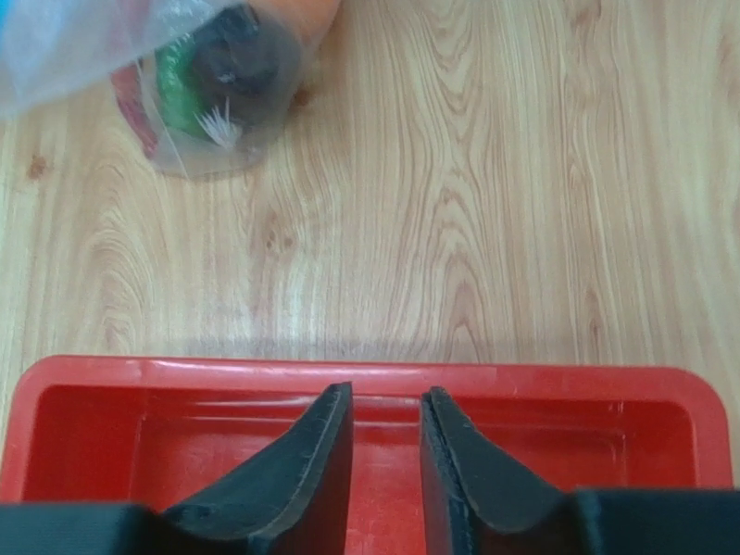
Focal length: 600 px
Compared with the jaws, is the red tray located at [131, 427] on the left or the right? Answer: left
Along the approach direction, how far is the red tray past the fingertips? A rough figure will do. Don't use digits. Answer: eight centimetres
